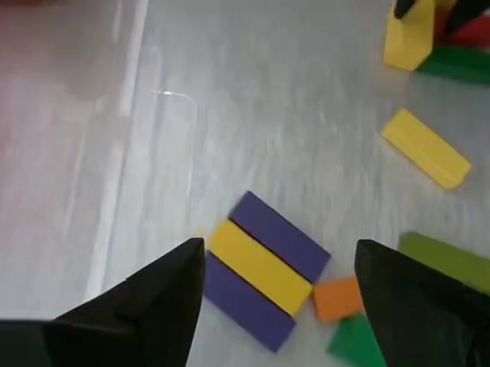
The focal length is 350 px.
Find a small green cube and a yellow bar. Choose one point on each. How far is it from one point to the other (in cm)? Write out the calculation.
Small green cube: pixel (352, 348), depth ≈ 21.3 cm
Yellow bar: pixel (240, 252), depth ≈ 23.5 cm
Gap in the image plane ≈ 8.8 cm
Depth gap = 23.5 − 21.3 = 2.2 cm
Total distance = √(gap in the image plane² + depth gap²) = √(8.8² + 2.2²) = 9.1 cm
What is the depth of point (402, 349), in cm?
8.0
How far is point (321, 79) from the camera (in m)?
0.30
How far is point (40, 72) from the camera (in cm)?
27.1
